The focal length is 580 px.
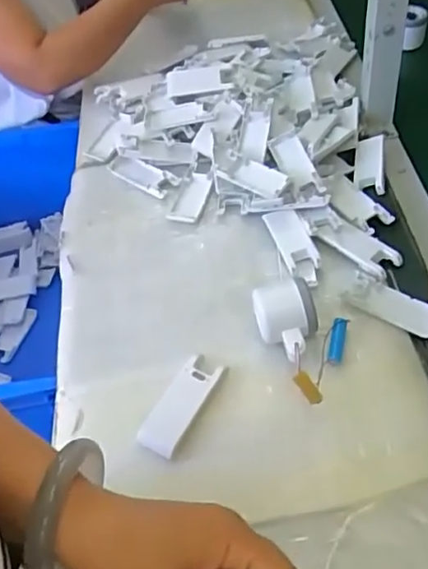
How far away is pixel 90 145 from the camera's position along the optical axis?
84.7 cm

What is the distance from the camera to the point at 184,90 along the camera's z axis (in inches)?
33.46

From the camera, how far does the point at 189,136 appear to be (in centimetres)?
81.0

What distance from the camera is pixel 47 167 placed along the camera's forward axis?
1.064 metres

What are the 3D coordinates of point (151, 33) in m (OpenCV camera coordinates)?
(-0.127, -0.504, 1.149)

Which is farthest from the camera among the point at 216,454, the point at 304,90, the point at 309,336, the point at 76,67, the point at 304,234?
the point at 76,67

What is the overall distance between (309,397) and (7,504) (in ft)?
0.948

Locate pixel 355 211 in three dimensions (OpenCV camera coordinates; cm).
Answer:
(17.0, -8.7, 69.2)

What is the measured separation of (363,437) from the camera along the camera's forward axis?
0.521m

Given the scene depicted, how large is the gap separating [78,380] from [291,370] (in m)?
0.211

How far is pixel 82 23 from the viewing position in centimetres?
88.4

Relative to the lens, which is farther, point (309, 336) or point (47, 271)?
point (47, 271)

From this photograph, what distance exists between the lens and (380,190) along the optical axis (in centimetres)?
71.4

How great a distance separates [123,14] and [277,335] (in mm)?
556

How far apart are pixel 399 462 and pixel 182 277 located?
0.996 feet

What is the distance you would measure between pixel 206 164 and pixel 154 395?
0.355 m

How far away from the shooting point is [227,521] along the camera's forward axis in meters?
0.307

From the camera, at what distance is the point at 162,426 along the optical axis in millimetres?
547

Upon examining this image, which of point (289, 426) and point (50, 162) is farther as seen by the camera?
point (50, 162)

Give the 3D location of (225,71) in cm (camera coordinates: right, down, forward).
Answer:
(1.6, -30.9, 83.3)

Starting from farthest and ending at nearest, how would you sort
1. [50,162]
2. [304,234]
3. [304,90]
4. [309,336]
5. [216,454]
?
[50,162], [304,90], [304,234], [309,336], [216,454]

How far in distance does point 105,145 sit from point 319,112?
304 mm

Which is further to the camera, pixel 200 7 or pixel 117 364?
pixel 200 7
